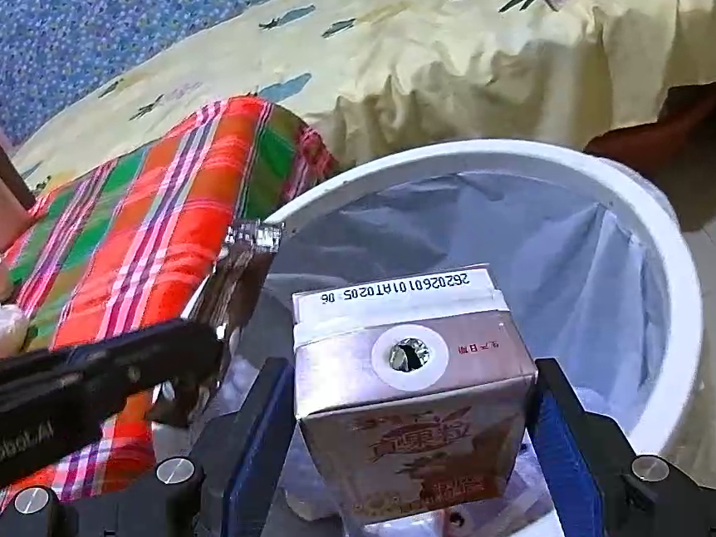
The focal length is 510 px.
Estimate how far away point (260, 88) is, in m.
0.782
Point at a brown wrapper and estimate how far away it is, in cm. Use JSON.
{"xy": [236, 274], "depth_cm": 19.0}
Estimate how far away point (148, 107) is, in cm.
99.6
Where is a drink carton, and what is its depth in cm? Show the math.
Position in the image: (409, 400)
Opposite edges: (296, 414), (534, 377)
Span in the image = √((534 − 296)² + (414 − 377)²) = 241 px
Actual span ≈ 5.0 cm
Depth = focal length × actual span / span in the image = 510 × 5.0 / 241 = 10.6 cm
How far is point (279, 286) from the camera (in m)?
0.290
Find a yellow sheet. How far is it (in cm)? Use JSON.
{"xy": [459, 41], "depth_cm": 63.0}
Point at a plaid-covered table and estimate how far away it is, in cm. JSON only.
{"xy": [152, 242], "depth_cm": 32.9}
